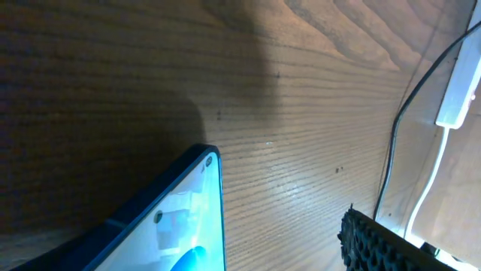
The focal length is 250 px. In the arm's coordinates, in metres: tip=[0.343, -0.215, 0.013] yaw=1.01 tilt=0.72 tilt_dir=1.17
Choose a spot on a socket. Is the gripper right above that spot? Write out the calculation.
Socket: pixel (459, 75)
Where the gripper would land: (224, 209)
Offset right in the image ≈ 0.409 m
Offset up in the image ≈ 0.029 m
Image right, in the arm's axes = (cos(yaw), sin(yaw)) = (cos(1.01), sin(1.01)) = (0.532, 0.847)
Image up, in the arm's axes = (-sin(yaw), cos(yaw)) = (-0.847, 0.532)
Move = offset right * image right + offset up * image up = 0.409 * (0.532, 0.847) + 0.029 * (-0.847, 0.532) = (0.193, 0.362) m
New position = tip + move = (0.343, -0.215) + (0.193, 0.362) = (0.536, 0.147) m
Distance to move = sqrt(0.193^2 + 0.362^2) = 0.410 m
Lined up (within 0.02 m)? 0.410 >= 0.02, so no
